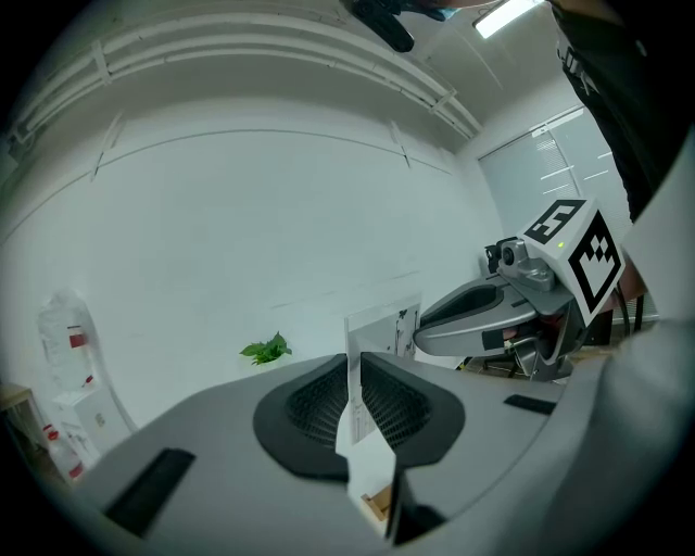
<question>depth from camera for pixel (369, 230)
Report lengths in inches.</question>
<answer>38.1 in</answer>
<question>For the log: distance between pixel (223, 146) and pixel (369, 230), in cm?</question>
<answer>104.1 cm</answer>
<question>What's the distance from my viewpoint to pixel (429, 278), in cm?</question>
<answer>113.7 cm</answer>
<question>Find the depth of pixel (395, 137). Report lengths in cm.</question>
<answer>123.8 cm</answer>
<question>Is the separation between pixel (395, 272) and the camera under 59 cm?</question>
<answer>no</answer>
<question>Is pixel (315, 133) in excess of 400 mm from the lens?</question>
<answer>yes</answer>
